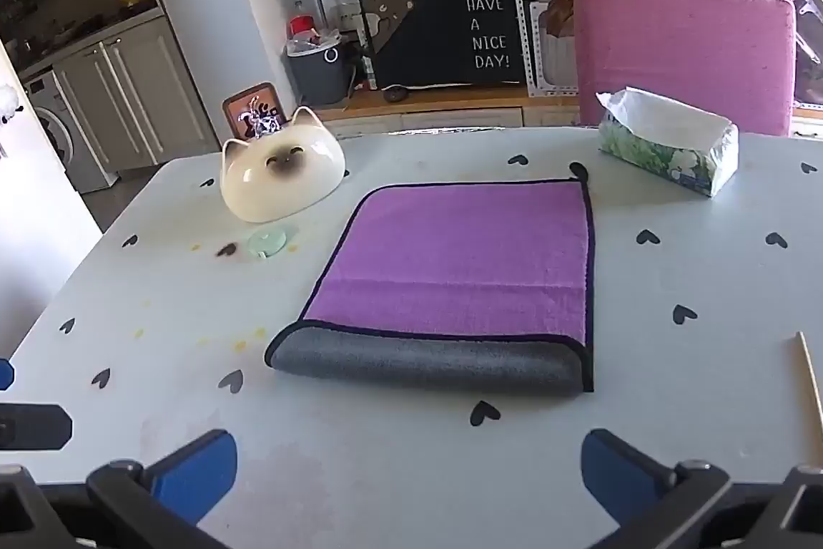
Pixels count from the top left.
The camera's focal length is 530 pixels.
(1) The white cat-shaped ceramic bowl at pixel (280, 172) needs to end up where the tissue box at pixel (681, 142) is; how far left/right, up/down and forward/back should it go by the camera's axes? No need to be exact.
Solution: right: 49 centimetres, up: 2 centimetres, back: 12 centimetres
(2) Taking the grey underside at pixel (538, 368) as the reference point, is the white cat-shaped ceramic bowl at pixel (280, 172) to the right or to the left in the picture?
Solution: left
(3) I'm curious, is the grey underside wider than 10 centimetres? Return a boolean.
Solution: false
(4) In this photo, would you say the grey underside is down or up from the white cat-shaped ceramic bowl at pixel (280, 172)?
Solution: down
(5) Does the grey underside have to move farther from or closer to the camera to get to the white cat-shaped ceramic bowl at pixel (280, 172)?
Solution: farther
